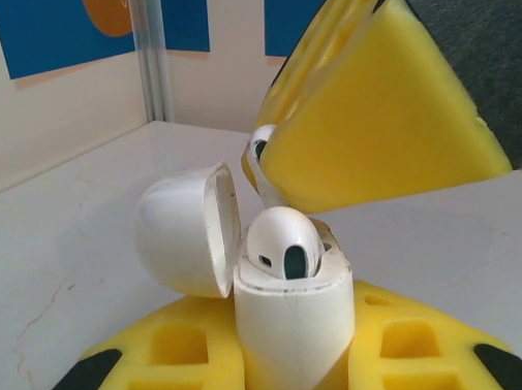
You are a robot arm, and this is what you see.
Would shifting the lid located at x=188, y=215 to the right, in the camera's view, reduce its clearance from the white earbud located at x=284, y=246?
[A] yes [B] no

A

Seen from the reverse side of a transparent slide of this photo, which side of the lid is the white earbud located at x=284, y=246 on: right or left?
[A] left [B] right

A

